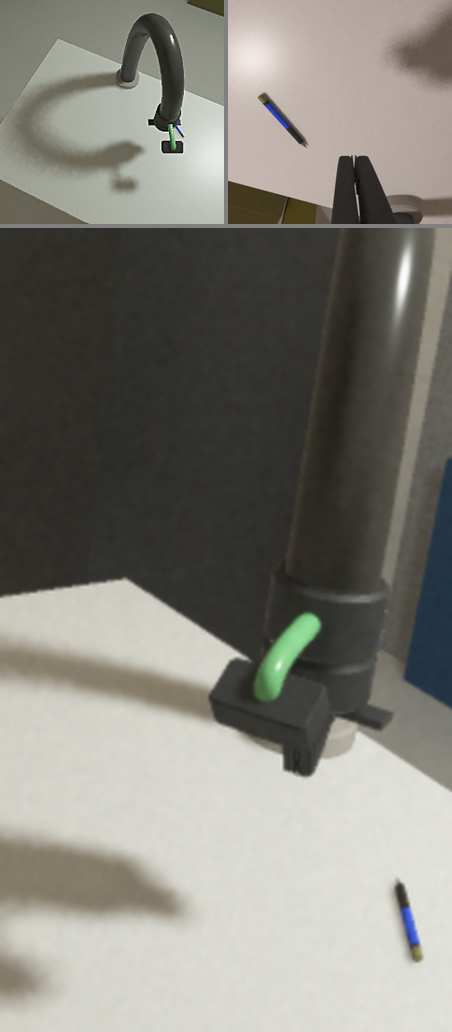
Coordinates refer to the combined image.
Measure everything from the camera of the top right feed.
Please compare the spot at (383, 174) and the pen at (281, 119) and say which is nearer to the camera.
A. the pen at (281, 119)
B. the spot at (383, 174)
A
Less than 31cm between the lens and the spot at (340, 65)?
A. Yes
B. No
A
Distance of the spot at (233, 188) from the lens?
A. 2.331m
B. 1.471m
B
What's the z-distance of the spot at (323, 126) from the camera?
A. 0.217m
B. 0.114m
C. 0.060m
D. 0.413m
A
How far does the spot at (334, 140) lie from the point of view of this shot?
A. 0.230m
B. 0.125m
A
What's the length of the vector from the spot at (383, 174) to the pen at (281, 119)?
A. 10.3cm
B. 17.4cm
B
